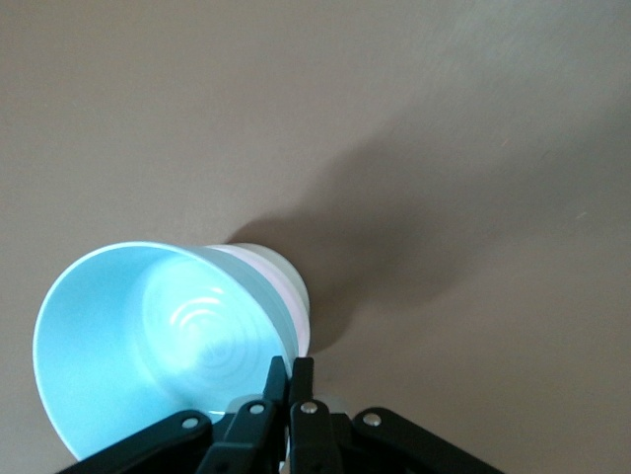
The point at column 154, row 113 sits 11 inches from the camera.
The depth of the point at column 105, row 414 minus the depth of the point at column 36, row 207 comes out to -6 inches.
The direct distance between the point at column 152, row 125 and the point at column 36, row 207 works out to 5 inches.
